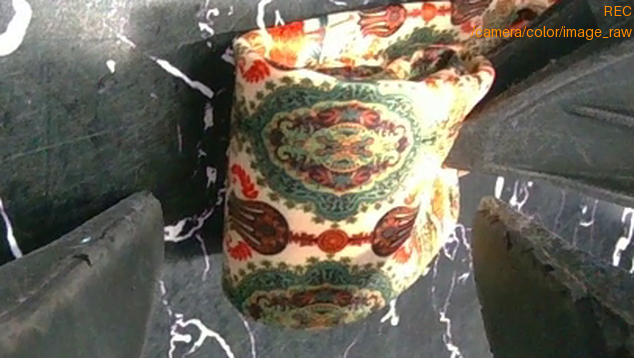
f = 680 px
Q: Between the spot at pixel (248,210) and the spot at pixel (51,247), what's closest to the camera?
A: the spot at pixel (51,247)
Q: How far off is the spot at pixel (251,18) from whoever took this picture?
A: approximately 15.4 centimeters
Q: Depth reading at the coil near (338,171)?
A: approximately 13.5 centimeters
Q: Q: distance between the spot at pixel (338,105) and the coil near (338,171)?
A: approximately 1.4 centimeters
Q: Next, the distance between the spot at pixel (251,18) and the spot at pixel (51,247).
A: approximately 7.1 centimeters
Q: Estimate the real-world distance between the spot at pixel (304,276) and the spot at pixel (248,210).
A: approximately 1.8 centimeters
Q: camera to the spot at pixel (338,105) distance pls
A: approximately 12.9 centimeters
